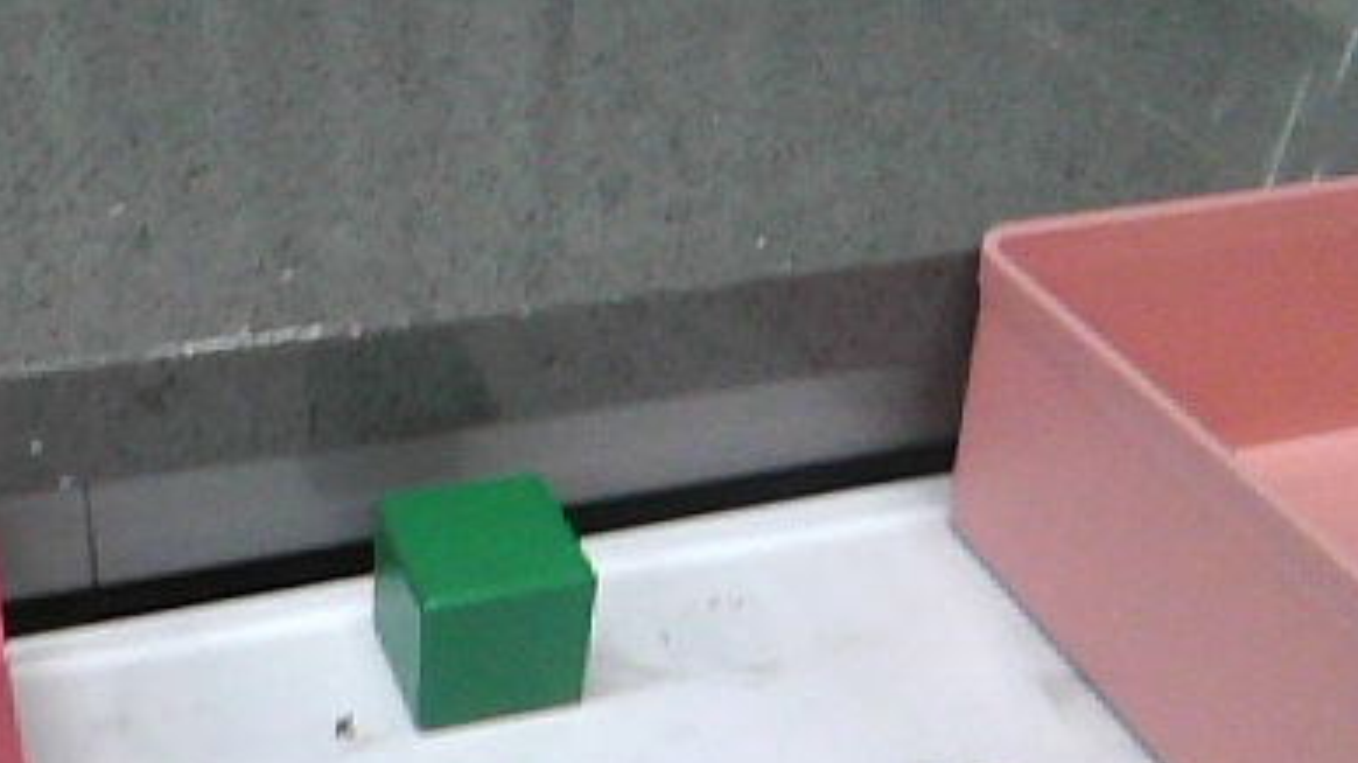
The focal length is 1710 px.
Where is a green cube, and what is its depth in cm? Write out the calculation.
Position in the image: (484, 607)
Endpoints: (469, 486), (500, 711)
Size in the image = sqrt((500 - 469)^2 + (711 - 486)^2) = 227 px
Physical size ≈ 6.2 cm
Distance = focal length * physical size / size in the image = 1710 * 6.2 / 227 = 46.7 cm
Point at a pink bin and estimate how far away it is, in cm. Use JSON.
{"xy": [1286, 575], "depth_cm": 39.6}
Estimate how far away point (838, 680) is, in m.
0.49
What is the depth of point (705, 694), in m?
0.48
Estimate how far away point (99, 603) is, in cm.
49.4
